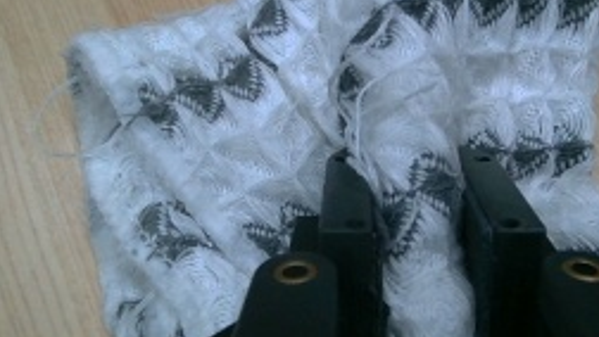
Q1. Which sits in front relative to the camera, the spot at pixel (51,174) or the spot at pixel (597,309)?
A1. the spot at pixel (597,309)

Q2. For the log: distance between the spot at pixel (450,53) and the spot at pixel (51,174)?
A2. 9.4 cm

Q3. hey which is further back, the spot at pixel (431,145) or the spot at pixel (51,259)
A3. the spot at pixel (51,259)

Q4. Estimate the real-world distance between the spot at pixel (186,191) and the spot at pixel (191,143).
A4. 0.9 cm

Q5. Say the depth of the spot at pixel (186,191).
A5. 9.5 cm

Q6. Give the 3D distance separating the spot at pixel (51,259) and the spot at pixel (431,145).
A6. 8.5 cm

